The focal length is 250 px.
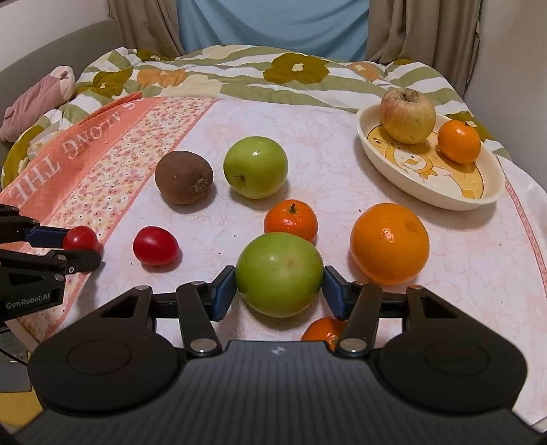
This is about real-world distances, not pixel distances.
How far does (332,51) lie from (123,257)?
153.2 cm

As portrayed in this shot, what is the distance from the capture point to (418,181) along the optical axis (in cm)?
19.6

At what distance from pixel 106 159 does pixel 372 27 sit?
132.9 centimetres

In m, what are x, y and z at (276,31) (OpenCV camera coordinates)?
(-0.009, -1.058, 1.224)

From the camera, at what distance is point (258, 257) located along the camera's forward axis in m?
0.126

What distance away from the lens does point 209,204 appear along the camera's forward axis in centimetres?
22.5

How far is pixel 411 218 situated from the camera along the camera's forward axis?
0.160 m

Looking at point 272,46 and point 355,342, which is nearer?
point 355,342

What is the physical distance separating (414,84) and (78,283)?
122.0 cm

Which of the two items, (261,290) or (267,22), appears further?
(267,22)

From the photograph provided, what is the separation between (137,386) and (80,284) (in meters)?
0.190

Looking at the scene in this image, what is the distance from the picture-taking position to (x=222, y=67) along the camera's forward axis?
3.147 feet

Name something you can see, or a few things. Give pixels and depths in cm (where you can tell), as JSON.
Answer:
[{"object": "cream oval dish", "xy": [479, 195]}, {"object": "small mandarin", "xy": [291, 220], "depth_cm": 17.9}, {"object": "large orange", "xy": [390, 243], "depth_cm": 15.1}, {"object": "yellowish apple", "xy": [408, 115], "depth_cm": 24.6}, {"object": "green apple", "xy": [279, 272], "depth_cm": 12.0}]

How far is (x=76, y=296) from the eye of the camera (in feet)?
0.511

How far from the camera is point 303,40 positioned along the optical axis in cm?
124.8

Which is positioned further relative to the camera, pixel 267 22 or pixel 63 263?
pixel 267 22

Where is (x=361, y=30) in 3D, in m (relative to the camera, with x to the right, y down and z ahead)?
(0.484, -1.039, 1.135)

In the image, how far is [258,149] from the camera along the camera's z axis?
202mm
